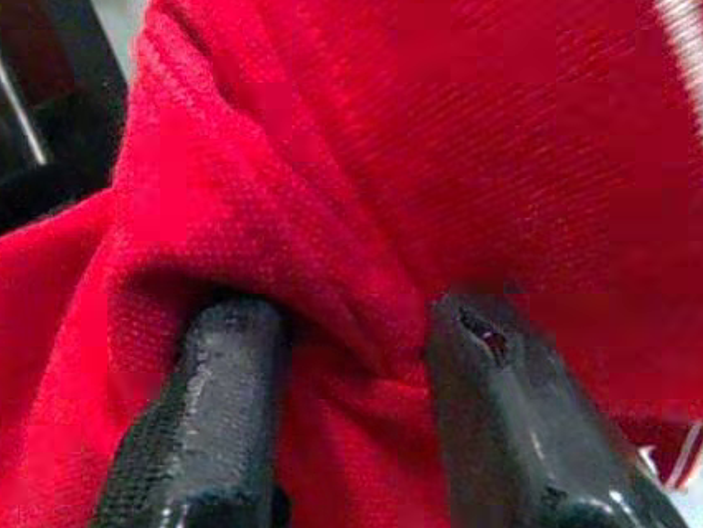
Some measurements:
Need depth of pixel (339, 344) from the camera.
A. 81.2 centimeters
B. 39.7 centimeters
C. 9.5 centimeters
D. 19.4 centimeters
C.
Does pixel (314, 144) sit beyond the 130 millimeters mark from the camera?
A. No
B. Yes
A.
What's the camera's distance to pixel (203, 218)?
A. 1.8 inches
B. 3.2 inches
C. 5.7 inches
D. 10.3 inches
B.
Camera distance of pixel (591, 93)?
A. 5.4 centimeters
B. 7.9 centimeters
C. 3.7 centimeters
B.
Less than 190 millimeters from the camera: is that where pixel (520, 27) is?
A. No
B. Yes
B.
